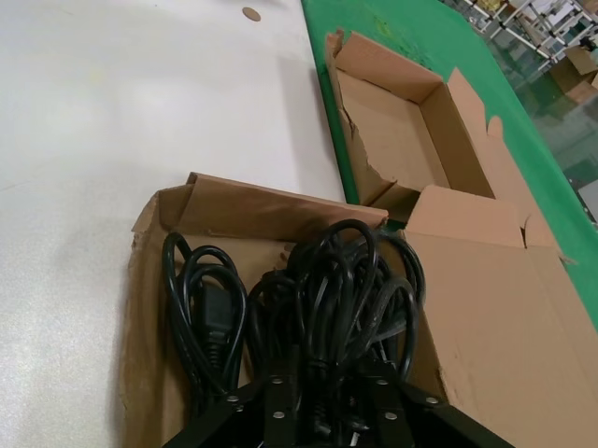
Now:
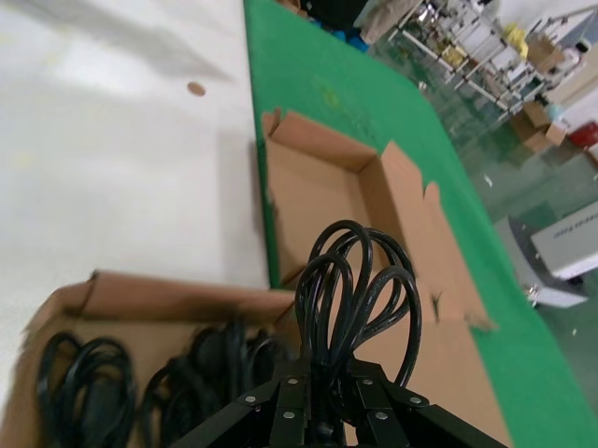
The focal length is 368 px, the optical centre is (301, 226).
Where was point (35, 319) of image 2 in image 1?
[139, 221]
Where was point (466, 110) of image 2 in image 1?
[503, 60]
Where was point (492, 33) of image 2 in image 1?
out of view
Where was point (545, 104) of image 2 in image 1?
[591, 49]
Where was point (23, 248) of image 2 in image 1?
[108, 163]
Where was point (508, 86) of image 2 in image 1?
[550, 31]
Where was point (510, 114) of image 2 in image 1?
[551, 63]
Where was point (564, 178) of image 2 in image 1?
out of view
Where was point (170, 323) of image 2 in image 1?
[259, 240]
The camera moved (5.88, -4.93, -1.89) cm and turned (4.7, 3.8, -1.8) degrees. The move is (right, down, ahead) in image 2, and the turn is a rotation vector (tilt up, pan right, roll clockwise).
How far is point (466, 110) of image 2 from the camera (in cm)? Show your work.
Same point in image 1: (503, 60)
Lens distortion: small
With the camera's turn undone = (503, 60) rotated by (-4.7, -3.8, 1.8) degrees = (471, 105)
Disparity in x = 471 - 466 = 5 px, too small to triangulate
Estimated depth: about 429.9 cm
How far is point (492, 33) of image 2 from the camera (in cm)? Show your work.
Same point in image 1: out of view, so can't triangulate
Estimated depth: about 389.8 cm
